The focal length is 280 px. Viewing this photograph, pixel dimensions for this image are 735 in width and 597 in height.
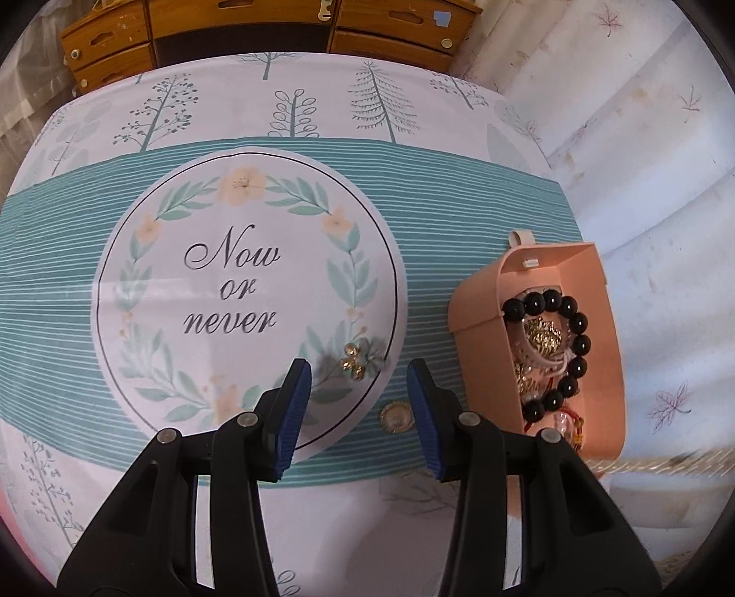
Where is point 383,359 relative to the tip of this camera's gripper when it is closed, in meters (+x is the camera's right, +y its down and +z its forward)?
(0.013, 0.005, 0.024)

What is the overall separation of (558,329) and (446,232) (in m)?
0.118

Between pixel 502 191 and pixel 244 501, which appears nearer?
pixel 244 501

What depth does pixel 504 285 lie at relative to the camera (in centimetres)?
18.6

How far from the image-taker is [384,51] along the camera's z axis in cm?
55.5

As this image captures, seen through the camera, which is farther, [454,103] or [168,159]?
[454,103]

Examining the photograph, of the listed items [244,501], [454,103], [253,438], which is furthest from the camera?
[454,103]

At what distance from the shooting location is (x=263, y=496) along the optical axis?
116 mm

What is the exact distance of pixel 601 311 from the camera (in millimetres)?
162

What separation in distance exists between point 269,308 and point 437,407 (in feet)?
0.339

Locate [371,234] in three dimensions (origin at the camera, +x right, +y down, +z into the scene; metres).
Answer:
(0.007, -0.034, 0.176)

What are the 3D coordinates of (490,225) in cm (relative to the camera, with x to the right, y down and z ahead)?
(10.3, -5.0, 20.3)

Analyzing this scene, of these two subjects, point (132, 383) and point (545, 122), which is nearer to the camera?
point (132, 383)

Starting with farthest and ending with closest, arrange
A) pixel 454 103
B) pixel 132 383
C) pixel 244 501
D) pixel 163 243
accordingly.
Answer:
pixel 454 103 → pixel 163 243 → pixel 132 383 → pixel 244 501

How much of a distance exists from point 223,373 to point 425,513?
0.475 ft

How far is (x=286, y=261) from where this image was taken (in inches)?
6.23

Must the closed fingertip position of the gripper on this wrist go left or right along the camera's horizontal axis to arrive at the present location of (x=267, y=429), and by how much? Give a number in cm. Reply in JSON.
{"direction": "left", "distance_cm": 2.8}

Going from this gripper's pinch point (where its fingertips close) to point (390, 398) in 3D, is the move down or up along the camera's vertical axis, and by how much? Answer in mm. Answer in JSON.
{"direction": "down", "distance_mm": 26}

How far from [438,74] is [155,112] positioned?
0.325 metres

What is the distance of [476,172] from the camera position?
220mm

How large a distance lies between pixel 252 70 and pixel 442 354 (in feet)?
1.025

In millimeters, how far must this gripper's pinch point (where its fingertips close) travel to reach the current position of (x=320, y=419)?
41

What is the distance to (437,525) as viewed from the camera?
0.127 m

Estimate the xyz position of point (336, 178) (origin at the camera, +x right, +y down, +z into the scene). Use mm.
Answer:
(-17, -76, 184)

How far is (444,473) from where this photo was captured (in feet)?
0.197

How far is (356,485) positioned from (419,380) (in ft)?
0.277

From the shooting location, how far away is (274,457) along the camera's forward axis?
0.067 metres
